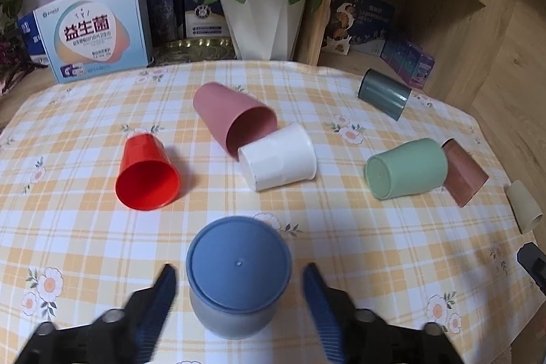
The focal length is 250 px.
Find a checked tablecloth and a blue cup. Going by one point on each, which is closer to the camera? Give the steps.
Checked tablecloth: at (37, 224), depth ≈ 23.9 cm
Blue cup: at (239, 275), depth ≈ 11.6 cm
Depths: 11.6 < 23.9
Answer: blue cup
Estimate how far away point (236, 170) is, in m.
0.294
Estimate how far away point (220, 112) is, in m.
0.267
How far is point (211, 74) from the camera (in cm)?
42.7
